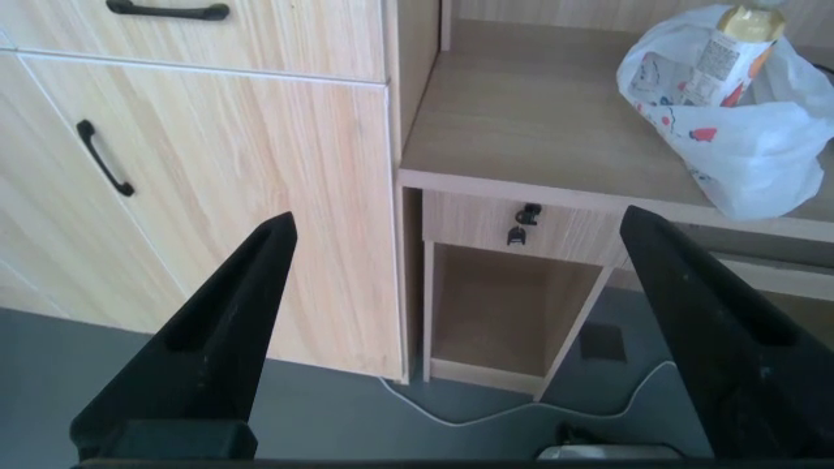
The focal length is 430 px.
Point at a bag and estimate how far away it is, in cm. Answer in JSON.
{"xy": [748, 147], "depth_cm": 43.2}
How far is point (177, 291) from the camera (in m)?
0.820
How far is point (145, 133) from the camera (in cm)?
53.3
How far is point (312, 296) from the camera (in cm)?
75.2
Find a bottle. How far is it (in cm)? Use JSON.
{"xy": [748, 31], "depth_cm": 49.2}
